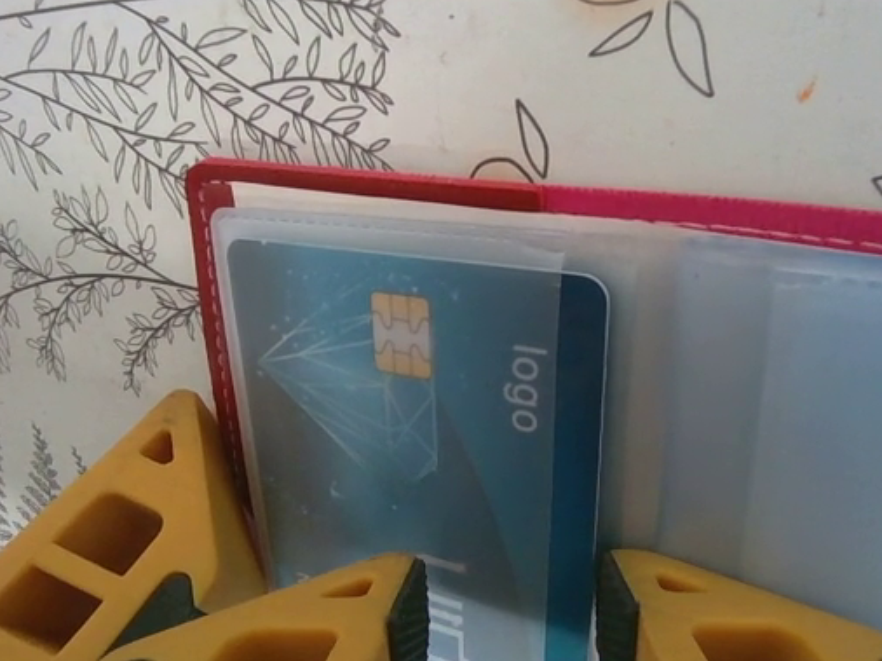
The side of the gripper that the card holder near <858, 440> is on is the right.
